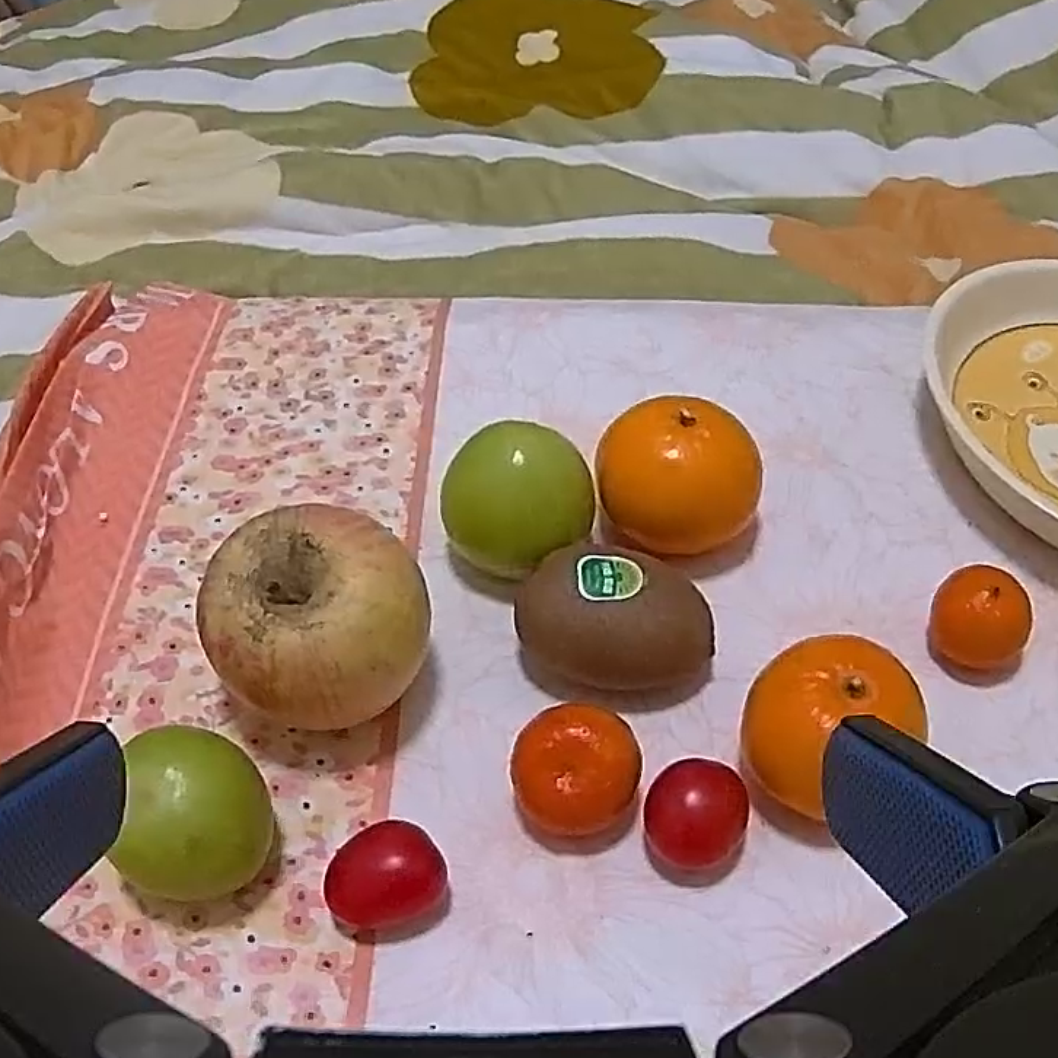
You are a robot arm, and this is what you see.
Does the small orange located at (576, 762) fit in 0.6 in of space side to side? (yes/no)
No

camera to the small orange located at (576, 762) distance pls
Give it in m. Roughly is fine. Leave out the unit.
0.31

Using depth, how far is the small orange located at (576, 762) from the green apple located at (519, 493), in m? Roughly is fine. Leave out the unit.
0.10

